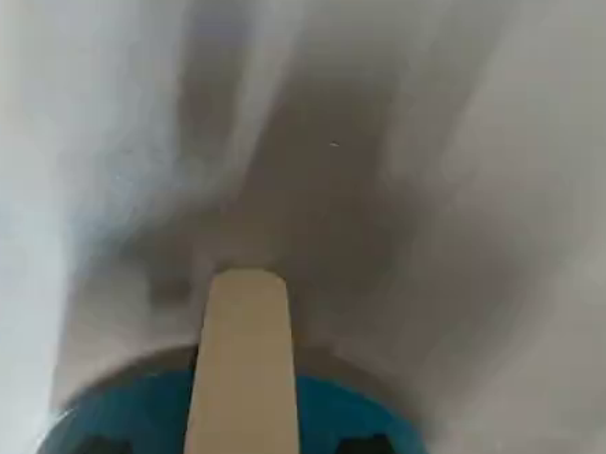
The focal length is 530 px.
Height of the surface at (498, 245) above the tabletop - 0.0 centimeters.
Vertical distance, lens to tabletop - 17.8 centimeters.
